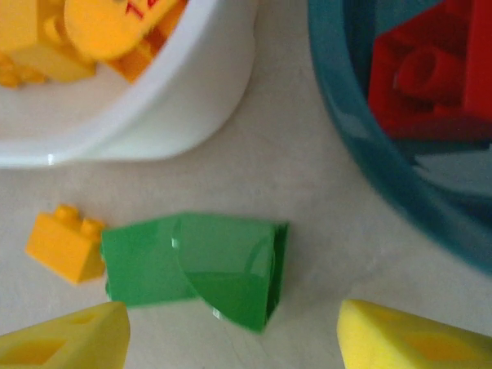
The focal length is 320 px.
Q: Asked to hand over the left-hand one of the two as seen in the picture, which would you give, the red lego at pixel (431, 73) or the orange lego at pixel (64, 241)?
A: the orange lego
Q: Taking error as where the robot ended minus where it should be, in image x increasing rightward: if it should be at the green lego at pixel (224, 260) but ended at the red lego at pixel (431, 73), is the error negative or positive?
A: positive
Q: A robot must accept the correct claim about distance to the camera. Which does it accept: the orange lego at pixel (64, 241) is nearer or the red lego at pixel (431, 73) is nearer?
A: the red lego is nearer
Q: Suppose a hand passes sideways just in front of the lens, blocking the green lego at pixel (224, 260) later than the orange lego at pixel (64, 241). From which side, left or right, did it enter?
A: left
